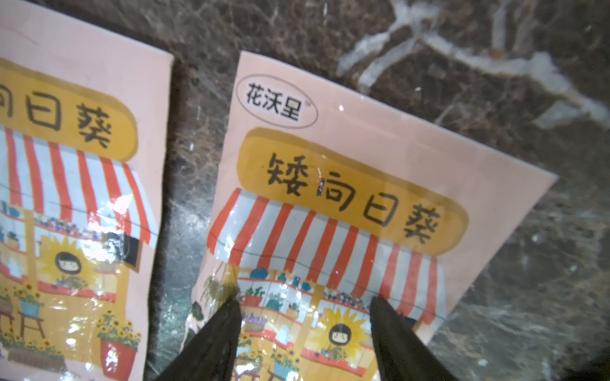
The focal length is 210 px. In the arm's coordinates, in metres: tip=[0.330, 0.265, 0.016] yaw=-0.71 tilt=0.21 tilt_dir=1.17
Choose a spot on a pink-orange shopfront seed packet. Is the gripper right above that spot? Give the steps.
Pink-orange shopfront seed packet: pixel (363, 204)
Where the gripper would land: (305, 310)
Gap right in the picture ≈ 0.022 m
Gap up in the picture ≈ 0.047 m
Picture right, in the arm's axes = (cos(yaw), sin(yaw)) = (cos(-0.71), sin(-0.71)) = (0.758, -0.652)
Picture up, in the arm's axes = (-sin(yaw), cos(yaw)) = (0.652, 0.758)
Move = gap right · picture right + gap up · picture up = 0.022 · (0.758, -0.652) + 0.047 · (0.652, 0.758) = (0.047, 0.021) m
New position = tip + move = (0.330, 0.265) + (0.047, 0.021) = (0.377, 0.286) m
Length of the move = √(0.047² + 0.021²) = 0.051 m
Lined up (within 0.02 m)? 0.051 ≥ 0.02, so no
